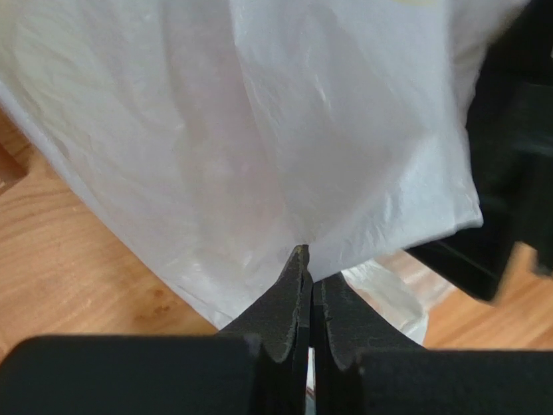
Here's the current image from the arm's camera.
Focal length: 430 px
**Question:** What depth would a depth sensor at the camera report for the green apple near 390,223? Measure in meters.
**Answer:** not in view

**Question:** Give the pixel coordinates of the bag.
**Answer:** 213,109

